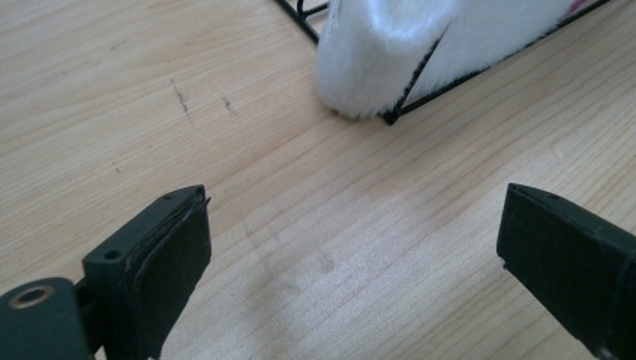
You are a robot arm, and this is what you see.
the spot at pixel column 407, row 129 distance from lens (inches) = 6.2
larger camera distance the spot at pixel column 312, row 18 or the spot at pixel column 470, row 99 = spot at pixel column 312, row 18
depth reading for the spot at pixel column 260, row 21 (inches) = 8.1
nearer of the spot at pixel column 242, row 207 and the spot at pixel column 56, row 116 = spot at pixel column 242, row 207
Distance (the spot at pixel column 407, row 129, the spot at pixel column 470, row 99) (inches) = 1.4
